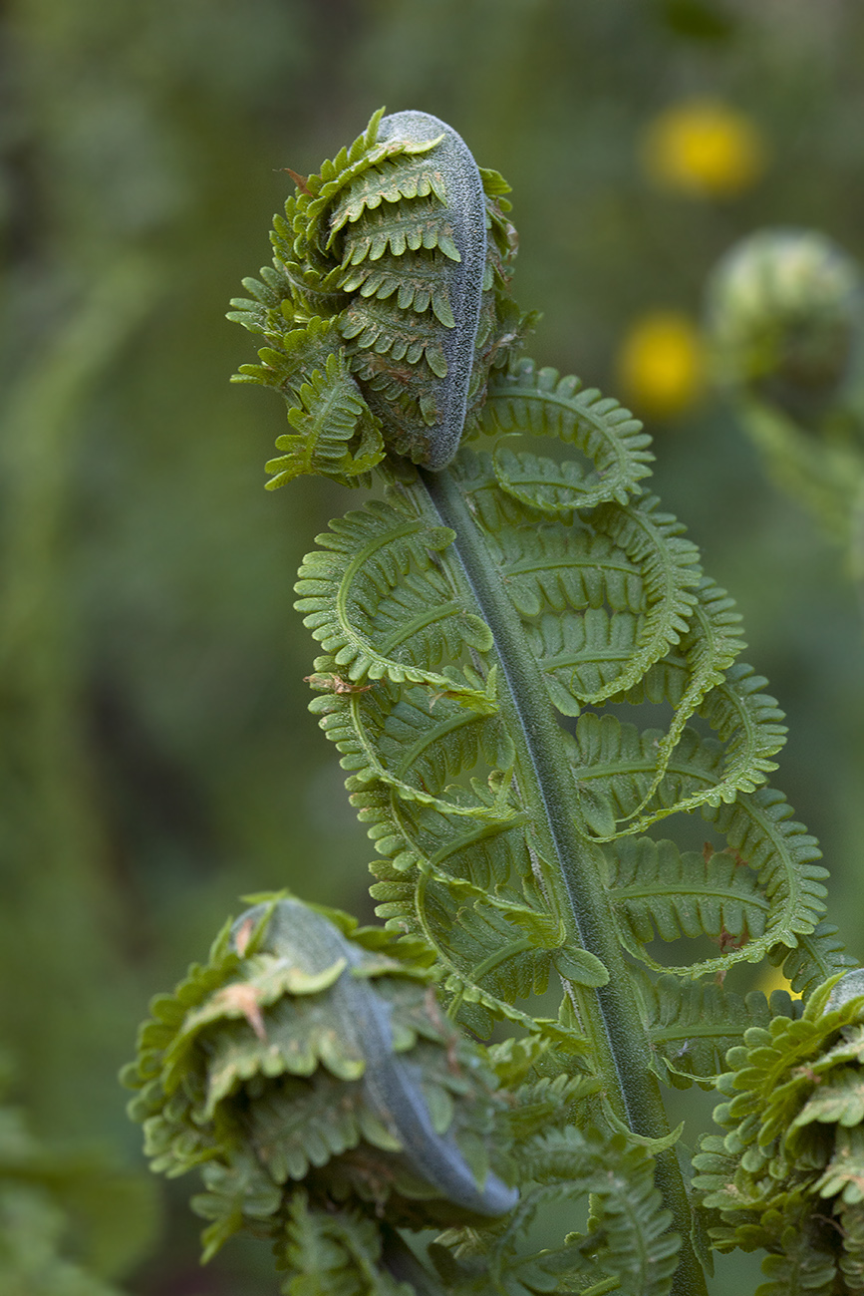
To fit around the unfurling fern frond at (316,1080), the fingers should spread 48 mm.
